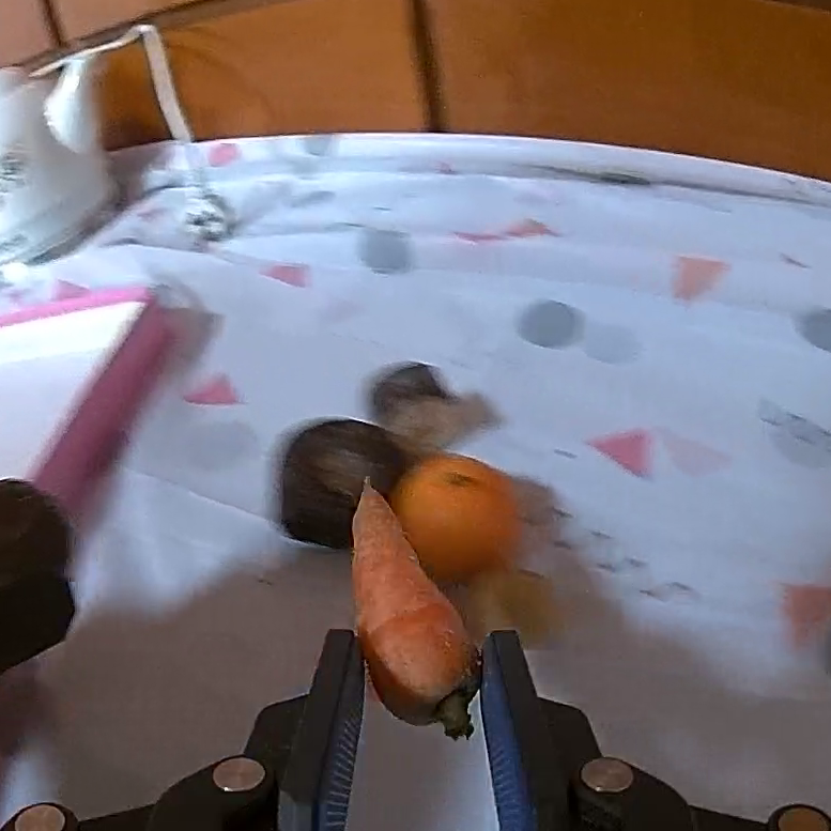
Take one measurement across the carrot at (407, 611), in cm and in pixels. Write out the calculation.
Actual size ≈ 1.9 cm
Edges: (355, 625), (451, 601)
Size in pixels = sqrt((451 - 355)^2 + (625 - 601)^2) = 99 px
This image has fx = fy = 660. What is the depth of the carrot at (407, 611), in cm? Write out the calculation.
Distance from the camera = focal length * actual size / size in pixels = 660 * 1.9 / 99 = 12.7 cm
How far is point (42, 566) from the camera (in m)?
0.127
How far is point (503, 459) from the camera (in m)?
0.254
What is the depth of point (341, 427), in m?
0.232
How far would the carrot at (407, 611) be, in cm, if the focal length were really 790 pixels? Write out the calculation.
Distance from the camera = focal length * actual size / size in pixels = 790 * 1.9 / 99 = 15.2 cm
